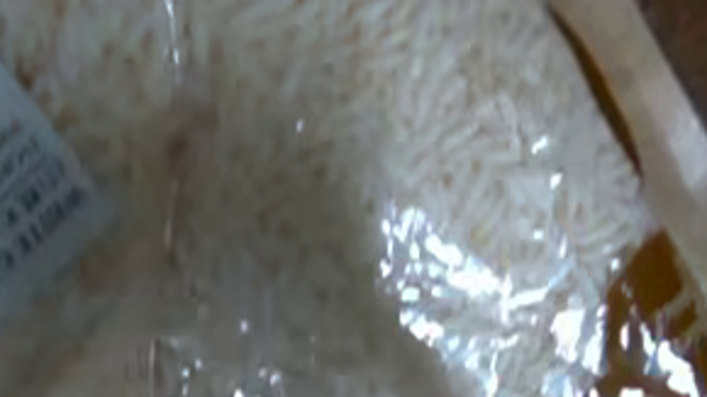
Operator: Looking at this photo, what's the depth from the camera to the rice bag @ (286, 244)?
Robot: 3.8in.
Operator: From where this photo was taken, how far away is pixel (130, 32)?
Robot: 3.7in.
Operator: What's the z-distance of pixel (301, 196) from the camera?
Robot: 3.8in.
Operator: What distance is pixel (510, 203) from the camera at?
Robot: 4.0in.
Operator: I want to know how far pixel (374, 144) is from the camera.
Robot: 3.8in.
